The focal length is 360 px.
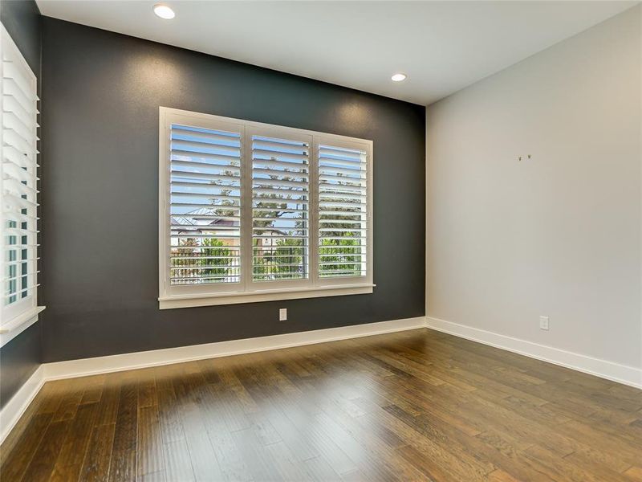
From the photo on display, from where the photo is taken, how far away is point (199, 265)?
3.35 m

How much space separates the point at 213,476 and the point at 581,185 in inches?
138

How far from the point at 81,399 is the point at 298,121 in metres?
3.13

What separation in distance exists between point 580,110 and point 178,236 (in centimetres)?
374

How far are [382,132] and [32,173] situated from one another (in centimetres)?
352

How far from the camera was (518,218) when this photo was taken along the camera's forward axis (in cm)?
365

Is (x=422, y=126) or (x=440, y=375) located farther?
(x=422, y=126)

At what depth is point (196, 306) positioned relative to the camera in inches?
132

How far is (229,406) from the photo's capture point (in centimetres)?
243

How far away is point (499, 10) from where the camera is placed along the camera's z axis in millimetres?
2756

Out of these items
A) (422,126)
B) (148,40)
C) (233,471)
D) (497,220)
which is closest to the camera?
(233,471)

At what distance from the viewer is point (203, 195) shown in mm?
3359

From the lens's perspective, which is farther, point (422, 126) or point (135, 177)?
point (422, 126)

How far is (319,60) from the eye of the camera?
3.56 m

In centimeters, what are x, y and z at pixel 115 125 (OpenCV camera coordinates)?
(-177, -99, 310)

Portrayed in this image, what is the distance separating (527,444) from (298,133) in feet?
10.7

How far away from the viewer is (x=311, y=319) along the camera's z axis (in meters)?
3.97

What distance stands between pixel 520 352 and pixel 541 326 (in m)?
0.35

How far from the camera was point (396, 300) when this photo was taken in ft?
14.9

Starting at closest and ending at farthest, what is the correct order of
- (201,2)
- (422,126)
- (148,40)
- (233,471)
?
(233,471) → (201,2) → (148,40) → (422,126)

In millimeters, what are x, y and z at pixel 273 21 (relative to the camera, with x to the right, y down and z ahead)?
(-389, -1786, 2924)

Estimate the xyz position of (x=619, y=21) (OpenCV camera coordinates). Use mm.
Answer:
(2370, -1744, 2855)

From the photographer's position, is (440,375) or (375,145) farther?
(375,145)
